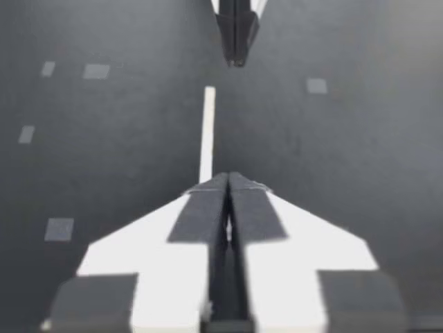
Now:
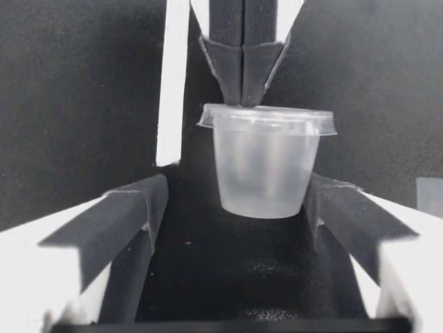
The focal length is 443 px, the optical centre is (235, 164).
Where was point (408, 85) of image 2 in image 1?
[317, 185]
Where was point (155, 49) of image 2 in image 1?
[196, 172]
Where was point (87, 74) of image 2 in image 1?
[165, 183]
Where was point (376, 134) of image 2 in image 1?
[303, 207]
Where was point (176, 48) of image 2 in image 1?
[206, 172]
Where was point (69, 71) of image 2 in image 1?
[156, 182]
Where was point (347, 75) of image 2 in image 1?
[288, 181]
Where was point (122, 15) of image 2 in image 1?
[181, 158]
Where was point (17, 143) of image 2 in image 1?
[132, 213]
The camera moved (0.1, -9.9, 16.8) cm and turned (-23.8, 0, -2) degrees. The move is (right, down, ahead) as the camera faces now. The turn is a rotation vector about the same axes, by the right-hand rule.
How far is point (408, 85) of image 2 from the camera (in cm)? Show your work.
In image 1: (317, 185)
Lens distortion: small
Corrected for the turn = (317, 185) rotated by (23.8, 0, 2) degrees = (325, -4)
Parallax in y = -4 − 85 = -89 px
Pixels from centre = -4 − 164 = -168 px
Depth = (focal length × move down − pixels from centre × move ahead) / parallax = (443 × (-9.9) − (-168) × 16.8) / (-89) = (-4385.7 − (-2822.4)) / (-89) = -1563.3 / (-89) = 17.6 cm
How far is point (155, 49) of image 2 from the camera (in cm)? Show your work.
In image 1: (196, 172)
Lens distortion: small
Corrected for the turn = (196, 172) rotated by (23.8, 0, 2) degrees = (196, -23)
Parallax in y = -23 − 49 = -72 px
Pixels from centre = -23 − 164 = -187 px
Depth = (focal length × move down − pixels from centre × move ahead) / parallax = (443 × (-9.9) − (-187) × 16.8) / (-72) = (-4385.7 − (-3141.6)) / (-72) = -1244.1 / (-72) = 17.3 cm
